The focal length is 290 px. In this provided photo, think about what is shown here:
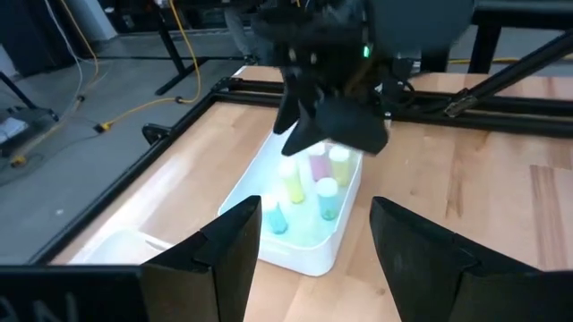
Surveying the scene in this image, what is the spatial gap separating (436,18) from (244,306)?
192 millimetres

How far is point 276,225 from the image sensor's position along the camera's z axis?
0.394 m

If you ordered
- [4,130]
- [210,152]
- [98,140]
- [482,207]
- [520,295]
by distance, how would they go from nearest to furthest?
1. [520,295]
2. [482,207]
3. [210,152]
4. [98,140]
5. [4,130]

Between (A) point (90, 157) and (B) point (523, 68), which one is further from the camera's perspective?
(A) point (90, 157)

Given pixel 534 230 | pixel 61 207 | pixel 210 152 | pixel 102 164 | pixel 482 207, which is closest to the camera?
pixel 534 230

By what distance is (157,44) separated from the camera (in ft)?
14.031

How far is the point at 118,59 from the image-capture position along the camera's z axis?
4.097m

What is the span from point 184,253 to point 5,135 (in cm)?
363.5

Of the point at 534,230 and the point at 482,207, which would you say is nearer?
the point at 534,230

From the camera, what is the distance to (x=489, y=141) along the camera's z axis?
0.457 m

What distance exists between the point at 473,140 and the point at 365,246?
0.867 ft

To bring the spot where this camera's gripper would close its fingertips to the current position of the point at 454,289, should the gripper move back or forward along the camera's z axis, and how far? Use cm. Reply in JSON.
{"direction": "back", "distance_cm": 5.0}

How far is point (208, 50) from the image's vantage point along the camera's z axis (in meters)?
3.637

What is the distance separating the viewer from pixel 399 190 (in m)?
0.422

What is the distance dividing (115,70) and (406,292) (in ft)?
15.000

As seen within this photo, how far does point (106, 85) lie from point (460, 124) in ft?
12.952

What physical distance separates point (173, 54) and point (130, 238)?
320.9 cm

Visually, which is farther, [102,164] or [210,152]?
[102,164]

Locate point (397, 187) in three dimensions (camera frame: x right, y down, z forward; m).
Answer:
(0.160, 0.034, 0.427)

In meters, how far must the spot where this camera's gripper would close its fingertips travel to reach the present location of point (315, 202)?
0.325

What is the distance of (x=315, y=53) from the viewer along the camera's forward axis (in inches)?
8.98

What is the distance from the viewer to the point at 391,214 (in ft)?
0.287

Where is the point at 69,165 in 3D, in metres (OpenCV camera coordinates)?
(-1.752, 0.014, 2.289)

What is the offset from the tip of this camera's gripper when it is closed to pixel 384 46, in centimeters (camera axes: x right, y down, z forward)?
(5.3, -9.7, 8.1)

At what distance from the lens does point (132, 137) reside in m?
2.433

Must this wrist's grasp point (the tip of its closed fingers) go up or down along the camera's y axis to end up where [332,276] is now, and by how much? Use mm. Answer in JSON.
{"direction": "down", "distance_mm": 117}

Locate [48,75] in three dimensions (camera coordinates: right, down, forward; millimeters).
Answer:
(-3474, -1284, 4145)
